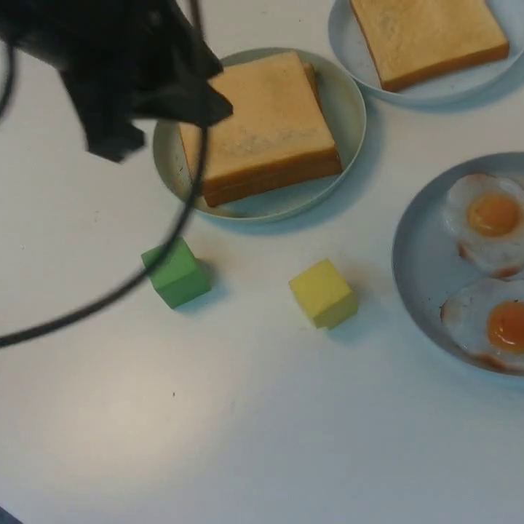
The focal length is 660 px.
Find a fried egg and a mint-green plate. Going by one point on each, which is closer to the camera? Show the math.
Fried egg: pixel (506, 321), depth: about 46.7 cm
Mint-green plate: pixel (271, 206), depth: about 55.1 cm
Comparison: 46.7 < 55.1
Answer: fried egg
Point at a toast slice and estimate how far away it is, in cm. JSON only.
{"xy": [274, 150], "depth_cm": 53.5}
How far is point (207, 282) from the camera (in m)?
0.518
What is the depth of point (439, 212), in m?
0.522
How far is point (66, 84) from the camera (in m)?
0.314
